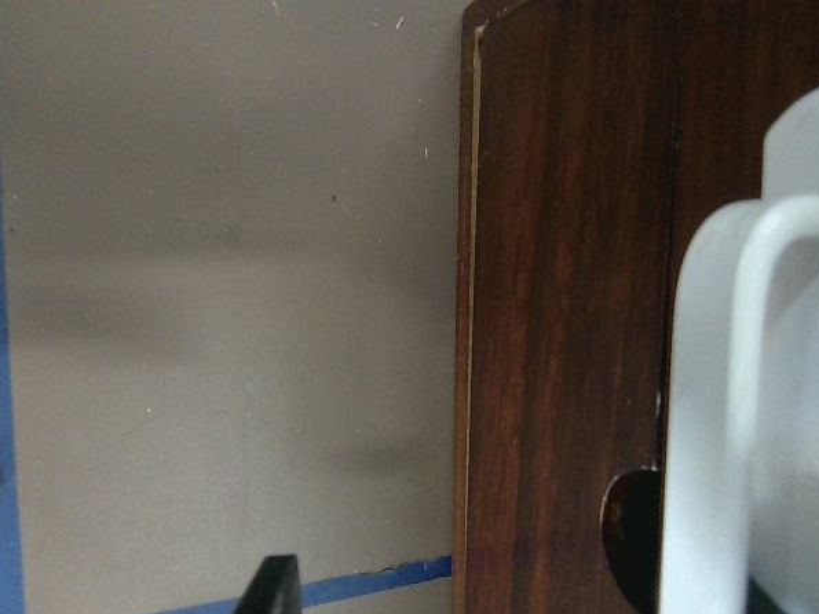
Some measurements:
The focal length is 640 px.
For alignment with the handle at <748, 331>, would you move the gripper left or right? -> Right, judging by the image.
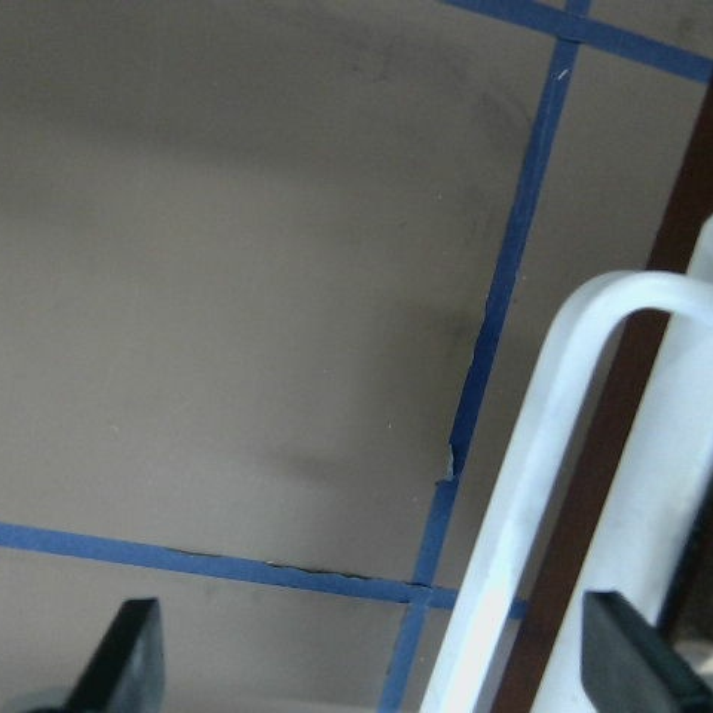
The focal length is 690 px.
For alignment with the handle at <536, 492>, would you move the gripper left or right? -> Right, judging by the image.
